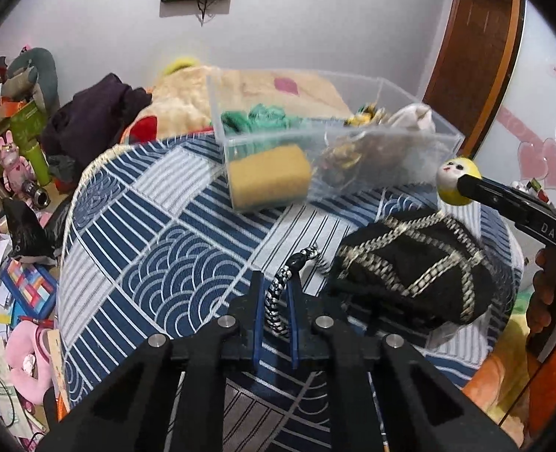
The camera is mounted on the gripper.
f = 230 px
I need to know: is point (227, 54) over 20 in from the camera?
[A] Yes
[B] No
[A] Yes
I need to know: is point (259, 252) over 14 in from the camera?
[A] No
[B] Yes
[A] No
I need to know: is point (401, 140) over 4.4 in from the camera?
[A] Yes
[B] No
[A] Yes
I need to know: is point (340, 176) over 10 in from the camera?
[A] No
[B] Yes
[A] No
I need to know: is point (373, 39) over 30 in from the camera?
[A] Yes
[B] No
[A] Yes
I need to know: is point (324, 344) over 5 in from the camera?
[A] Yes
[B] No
[B] No
